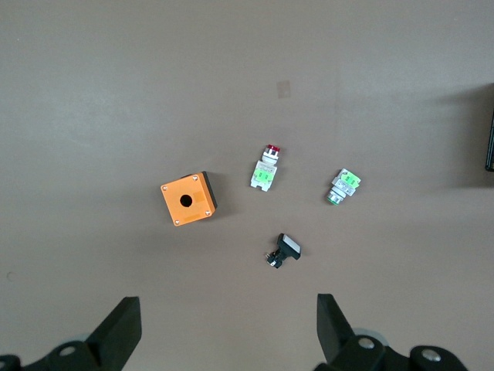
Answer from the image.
Question: Is the gripper currently to the right of the red button seen at 265,168, so that it must move left?
Answer: No.

Question: would 300 mm of forward travel leave the gripper short of the red button seen at 265,168
Answer: Yes.

Question: End effector frame, image vertical: up or down toward the red button seen at 265,168?
Answer: Up.

